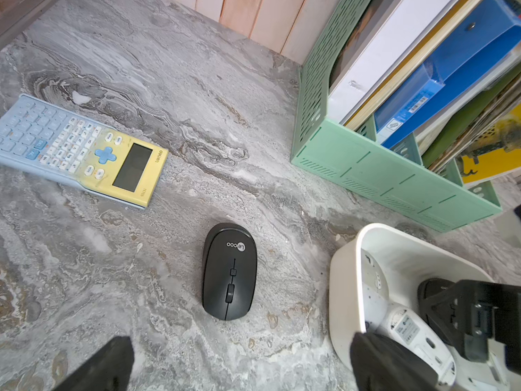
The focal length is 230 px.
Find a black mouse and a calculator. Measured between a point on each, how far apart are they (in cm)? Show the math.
Black mouse: at (230, 247), depth ≈ 24.2 cm
Calculator: at (44, 140), depth ≈ 23.8 cm
Offset in the image plane ≈ 21.5 cm
Depth offset = 24.2 - 23.8 = 0.4 cm
Total distance = √(offset in the image plane² + depth offset²) = √(21.5² + 0.4²) = 21.5 cm
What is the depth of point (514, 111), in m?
0.335
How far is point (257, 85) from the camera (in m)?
0.424
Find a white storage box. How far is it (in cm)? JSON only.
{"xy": [410, 260], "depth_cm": 32.7}
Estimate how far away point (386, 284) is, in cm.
28.1
